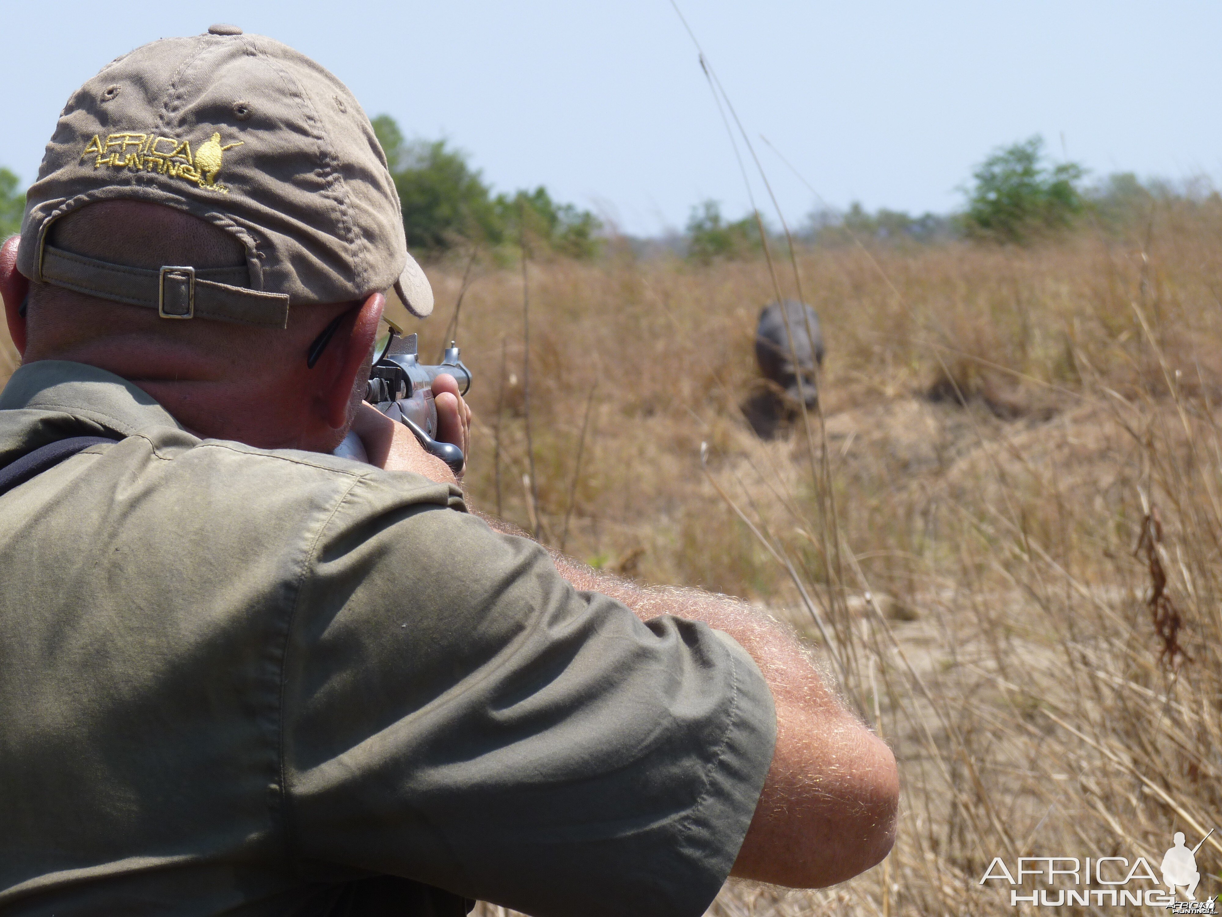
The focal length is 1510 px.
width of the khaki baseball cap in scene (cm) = 19.0
